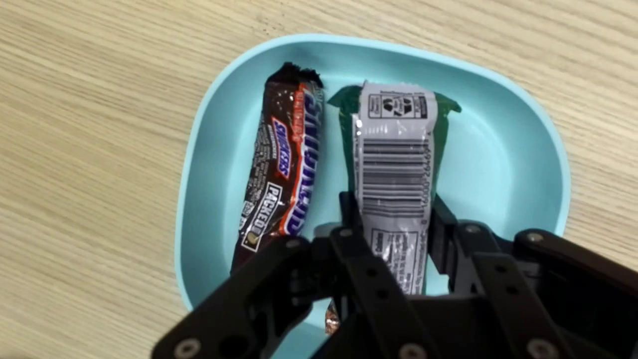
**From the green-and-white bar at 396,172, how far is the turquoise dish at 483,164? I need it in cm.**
7.1 centimeters.

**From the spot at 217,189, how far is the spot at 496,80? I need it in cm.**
15.9 centimeters.

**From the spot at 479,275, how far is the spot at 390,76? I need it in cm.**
12.5 centimeters.

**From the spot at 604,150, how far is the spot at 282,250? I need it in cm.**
17.6 centimeters.

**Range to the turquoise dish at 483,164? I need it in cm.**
19.3 centimeters.

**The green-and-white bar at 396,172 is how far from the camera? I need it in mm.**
148 millimeters.

